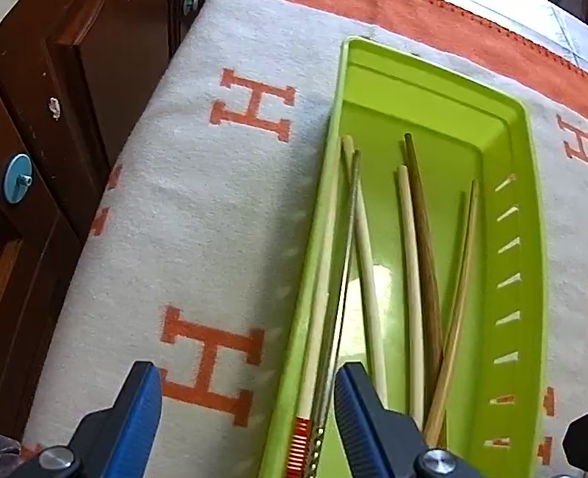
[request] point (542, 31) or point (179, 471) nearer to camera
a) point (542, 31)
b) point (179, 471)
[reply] b
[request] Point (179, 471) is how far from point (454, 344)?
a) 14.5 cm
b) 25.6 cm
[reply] a
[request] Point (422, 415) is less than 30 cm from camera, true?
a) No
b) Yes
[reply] b
